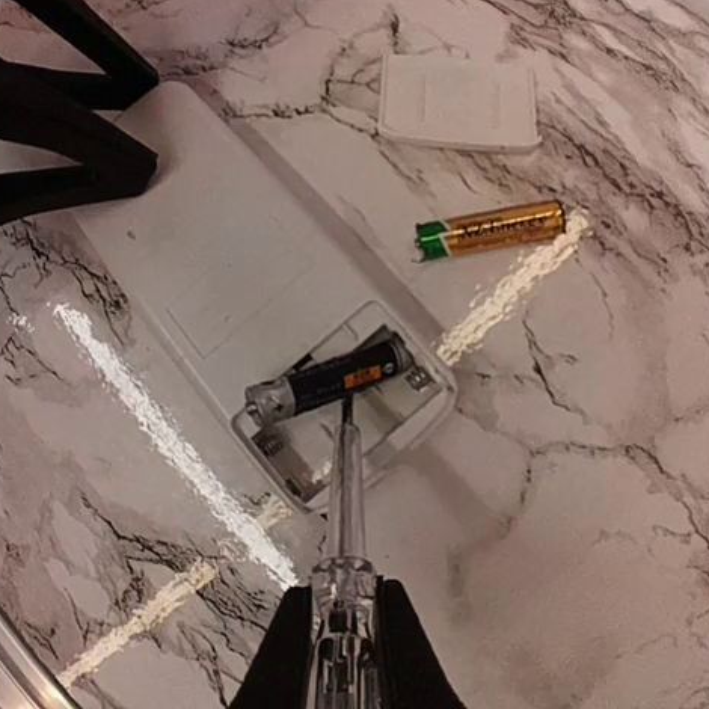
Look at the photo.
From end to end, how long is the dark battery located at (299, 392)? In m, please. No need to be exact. ~0.04 m
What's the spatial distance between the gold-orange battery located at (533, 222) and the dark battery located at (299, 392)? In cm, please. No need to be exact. ~8 cm
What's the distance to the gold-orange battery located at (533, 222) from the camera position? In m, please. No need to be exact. ~0.13 m
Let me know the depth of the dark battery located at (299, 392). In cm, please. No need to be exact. ~12 cm
